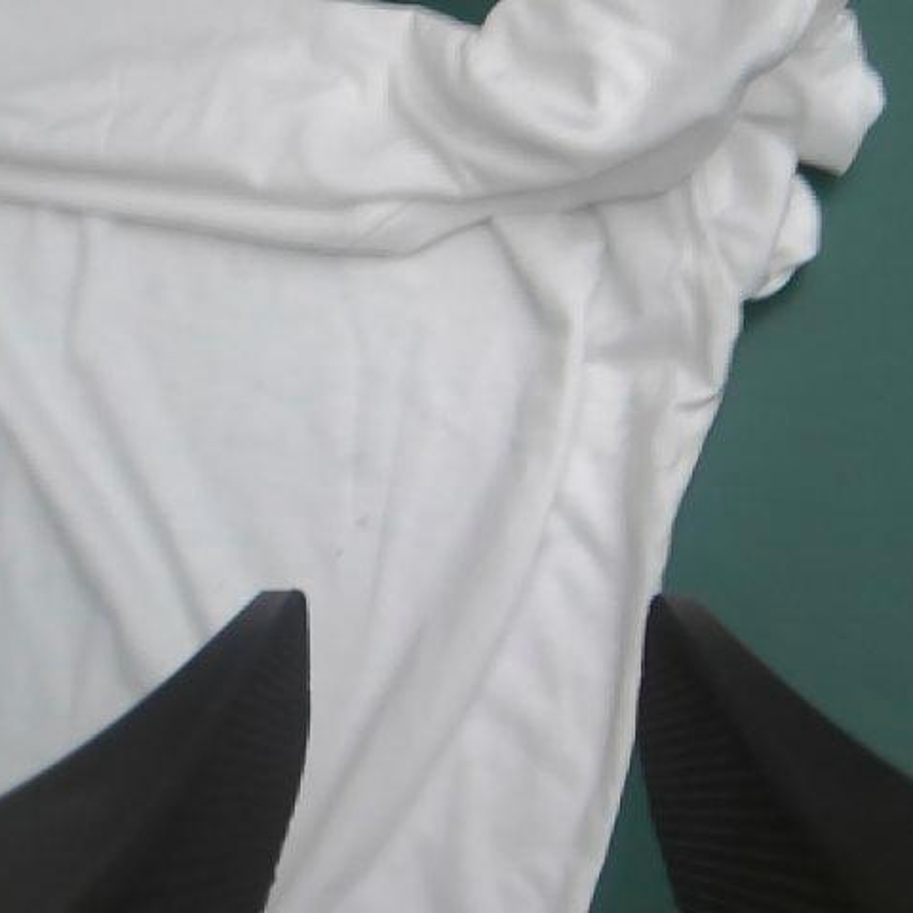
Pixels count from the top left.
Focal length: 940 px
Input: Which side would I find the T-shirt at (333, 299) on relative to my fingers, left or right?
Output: Left.
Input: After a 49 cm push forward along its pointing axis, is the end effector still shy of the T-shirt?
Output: No.
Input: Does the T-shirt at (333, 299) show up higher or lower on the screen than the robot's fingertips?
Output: Higher.
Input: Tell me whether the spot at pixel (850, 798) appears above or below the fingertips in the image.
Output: Below.
